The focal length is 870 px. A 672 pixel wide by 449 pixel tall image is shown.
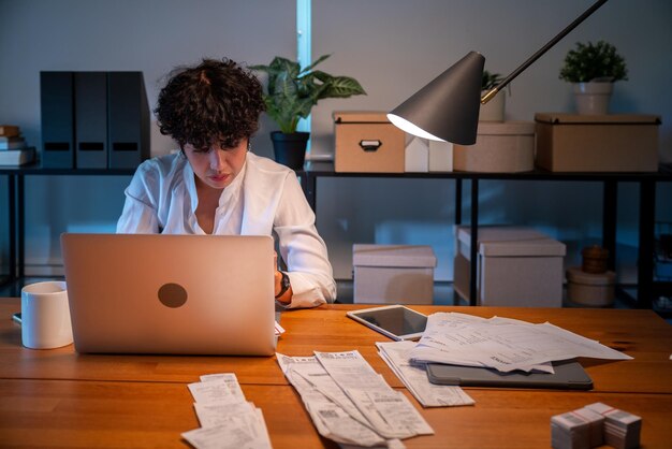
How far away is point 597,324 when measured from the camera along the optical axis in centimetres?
196

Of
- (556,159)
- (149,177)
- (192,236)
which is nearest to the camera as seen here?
(192,236)

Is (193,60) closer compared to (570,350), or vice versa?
(570,350)

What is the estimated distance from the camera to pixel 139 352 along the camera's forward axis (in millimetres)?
1687

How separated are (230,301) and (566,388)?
0.63 m

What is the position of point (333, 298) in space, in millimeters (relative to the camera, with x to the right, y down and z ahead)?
(-7, 189, 2229)

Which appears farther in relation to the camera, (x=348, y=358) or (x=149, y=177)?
(x=149, y=177)

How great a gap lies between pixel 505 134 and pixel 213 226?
1.55 metres

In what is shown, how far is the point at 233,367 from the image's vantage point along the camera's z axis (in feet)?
5.32

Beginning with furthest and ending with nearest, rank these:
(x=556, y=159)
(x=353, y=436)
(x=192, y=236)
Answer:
(x=556, y=159) > (x=192, y=236) > (x=353, y=436)

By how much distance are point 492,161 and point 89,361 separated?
7.25 feet

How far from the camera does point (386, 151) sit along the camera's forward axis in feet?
11.4

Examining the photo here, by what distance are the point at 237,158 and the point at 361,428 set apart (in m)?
1.01

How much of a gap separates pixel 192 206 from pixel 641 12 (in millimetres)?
2590

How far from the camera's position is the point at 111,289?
162 cm

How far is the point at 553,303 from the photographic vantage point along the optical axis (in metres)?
3.53

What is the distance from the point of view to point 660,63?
400 cm

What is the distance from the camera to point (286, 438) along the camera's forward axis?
1316 mm

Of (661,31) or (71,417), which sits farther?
(661,31)

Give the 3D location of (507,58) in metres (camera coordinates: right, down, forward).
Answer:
(0.79, -0.76, 3.97)

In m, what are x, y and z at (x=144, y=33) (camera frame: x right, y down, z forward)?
(-0.88, -0.88, 3.99)

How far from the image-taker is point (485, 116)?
3590 mm

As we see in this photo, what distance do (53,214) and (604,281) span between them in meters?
2.58
